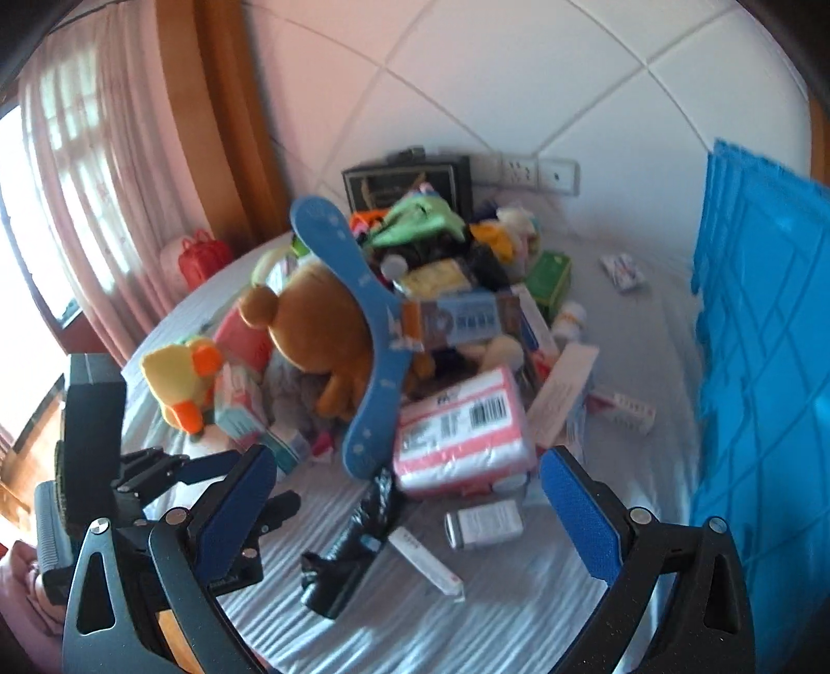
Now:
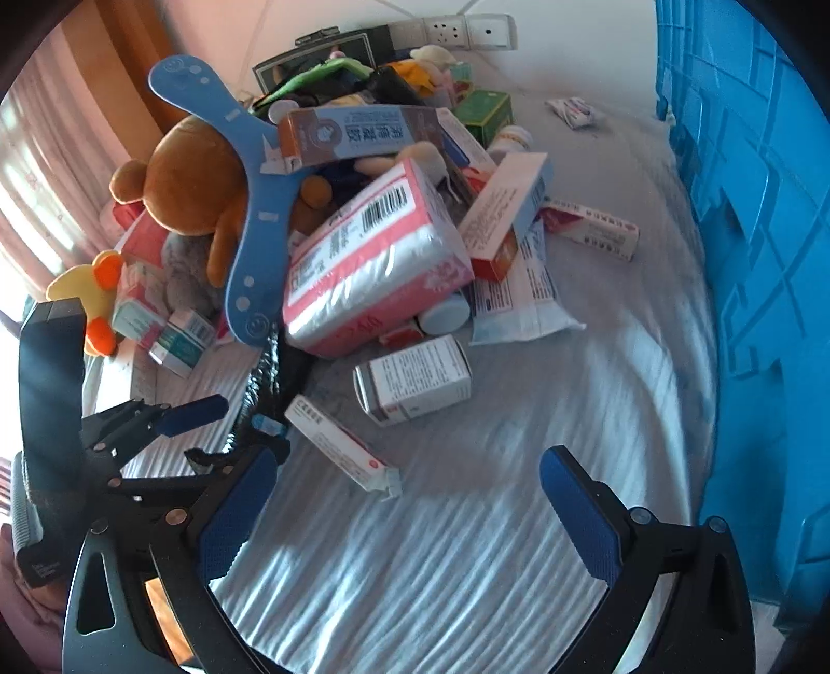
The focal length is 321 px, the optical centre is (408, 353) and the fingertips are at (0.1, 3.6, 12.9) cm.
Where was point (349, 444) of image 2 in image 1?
[437, 564]
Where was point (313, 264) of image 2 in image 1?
[425, 436]
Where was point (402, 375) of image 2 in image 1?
[480, 524]
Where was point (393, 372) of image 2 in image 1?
[474, 521]
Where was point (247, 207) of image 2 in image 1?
[371, 371]
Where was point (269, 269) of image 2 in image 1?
[383, 425]
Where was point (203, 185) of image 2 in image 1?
[333, 339]
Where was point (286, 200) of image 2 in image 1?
[401, 371]
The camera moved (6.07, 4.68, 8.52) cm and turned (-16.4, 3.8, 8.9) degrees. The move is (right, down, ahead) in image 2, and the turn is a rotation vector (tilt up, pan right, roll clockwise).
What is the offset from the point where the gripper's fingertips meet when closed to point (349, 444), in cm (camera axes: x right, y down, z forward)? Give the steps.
In image 1: (437, 564)
Lens distortion: too large to triangulate
Depth ≈ 16.8 cm
Right of the camera ≈ -3.2 cm
Down from the camera ≈ 4.9 cm
From the fingertips = (right, down, depth) - fingertips = (-3.2, 4.9, 16.8) - (0.1, 3.6, 12.9) = (-3.3, 1.3, 3.9) cm
Would closing now pinch that exact spot? no
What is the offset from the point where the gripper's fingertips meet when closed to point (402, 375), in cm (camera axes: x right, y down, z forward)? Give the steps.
In image 1: (480, 524)
Lens distortion: too large to triangulate
Depth ≈ 17.8 cm
Right of the camera = (x - centre x) · depth / focal length = (402 - 408) · 17.8 / 321 = -0.3 cm
Down from the camera = (y - centre y) · depth / focal length = (375 - 353) · 17.8 / 321 = 1.2 cm
From the fingertips = (right, down, depth) - fingertips = (-0.3, 1.2, 17.8) - (0.1, 3.6, 12.9) = (-0.4, -2.4, 4.9) cm
Would closing now pinch that exact spot? no
